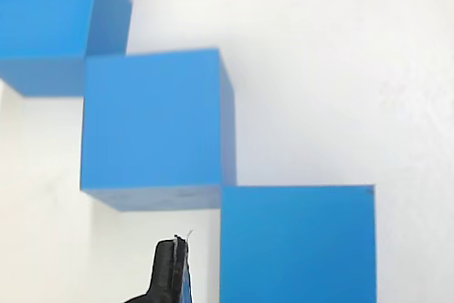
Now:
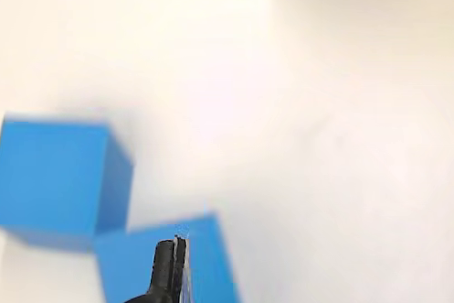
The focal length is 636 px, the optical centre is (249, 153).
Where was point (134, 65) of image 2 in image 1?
out of view
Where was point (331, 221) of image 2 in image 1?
[335, 39]
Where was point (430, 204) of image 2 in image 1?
[434, 23]
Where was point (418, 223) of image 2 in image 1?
[424, 41]
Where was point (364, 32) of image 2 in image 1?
out of view
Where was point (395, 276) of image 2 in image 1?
[405, 92]
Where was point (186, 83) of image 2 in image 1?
out of view
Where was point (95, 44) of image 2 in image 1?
out of view
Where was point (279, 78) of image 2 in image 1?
out of view
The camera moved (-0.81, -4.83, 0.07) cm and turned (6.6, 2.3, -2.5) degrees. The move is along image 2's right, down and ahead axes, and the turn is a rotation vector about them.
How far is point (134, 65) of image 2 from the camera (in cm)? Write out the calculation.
Match in image 1: out of view, so can't triangulate
Estimated depth ≈ 30.6 cm
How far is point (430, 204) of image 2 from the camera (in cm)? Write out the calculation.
Match in image 1: (434, 23)
Lens distortion: too large to triangulate
Estimated depth ≈ 28.2 cm
